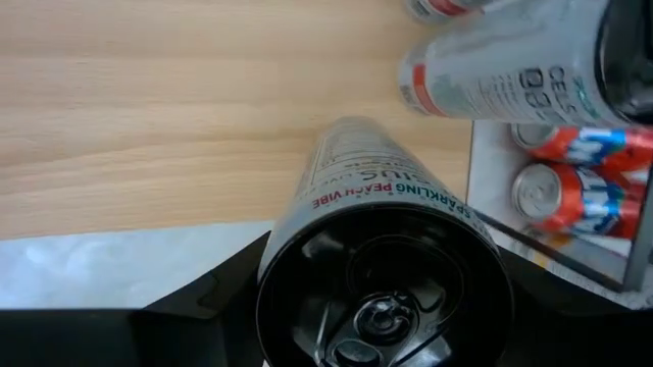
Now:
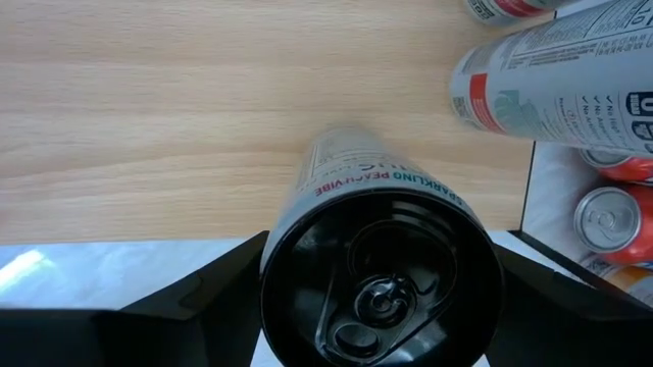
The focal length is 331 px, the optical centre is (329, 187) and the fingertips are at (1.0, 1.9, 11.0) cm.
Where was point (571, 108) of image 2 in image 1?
[486, 86]
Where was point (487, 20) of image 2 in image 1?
[424, 19]
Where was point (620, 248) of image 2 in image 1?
[548, 217]
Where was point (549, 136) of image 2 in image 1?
[474, 112]
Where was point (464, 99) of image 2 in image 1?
[409, 87]
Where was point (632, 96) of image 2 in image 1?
[522, 72]
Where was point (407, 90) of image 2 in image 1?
[363, 80]
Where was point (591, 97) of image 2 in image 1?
[497, 76]
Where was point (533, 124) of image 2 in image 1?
[461, 104]
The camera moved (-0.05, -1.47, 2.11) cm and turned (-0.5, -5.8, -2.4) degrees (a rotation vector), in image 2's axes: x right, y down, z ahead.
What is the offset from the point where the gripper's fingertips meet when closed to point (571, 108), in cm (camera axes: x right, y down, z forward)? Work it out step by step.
Same point in image 1: (486, 86)
Lens distortion: small
Corrected for the turn = (486, 86) rotated by (0.5, 5.8, 2.4) degrees = (534, 85)
Parallax in x = 534 - 571 = -37 px
Pixels from centre = 534 - 329 = 205 px
Depth = (focal length · move right - pixels from centre · move ahead) / parallax = (331 · (-0.05) - 205 · 2.11) / (-37) = (-16.55 - 432.55) / (-37) = -449.1 / (-37) = 12.1 cm
Right of the camera = (x - centre x) · depth / focal length = (571 - 329) · 12.1 / 331 = 8.8 cm
Down from the camera = (y - centre y) · depth / focal length = (108 - 187) · 12.1 / 331 = -2.9 cm
From the fingertips = (right, down, depth) - fingertips = (8.8, -2.9, 12.1) - (1.0, 1.9, 11.0) = (7.8, -4.8, 1.1) cm
Between the fingers? no
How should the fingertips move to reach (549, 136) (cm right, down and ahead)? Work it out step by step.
Same point in image 1: (474, 112)
Lens distortion: small
Corrected for the turn = (474, 112) rotated by (0.5, 5.8, 2.4) degrees = (520, 112)
Parallax in x = 520 - 549 = -29 px
Pixels from centre = 520 - 329 = 191 px
Depth = (focal length · move right - pixels from centre · move ahead) / parallax = (331 · (-0.05) - 191 · 2.11) / (-29) = (-16.55 - 403.01) / (-29) = -419.56 / (-29) = 14.5 cm
Right of the camera = (x - centre x) · depth / focal length = (549 - 329) · 14.5 / 331 = 9.6 cm
Down from the camera = (y - centre y) · depth / focal length = (136 - 187) · 14.5 / 331 = -2.2 cm
From the fingertips = (right, down, depth) - fingertips = (9.6, -2.2, 14.5) - (1.0, 1.9, 11.0) = (8.6, -4.1, 3.5) cm
Between the fingers? no
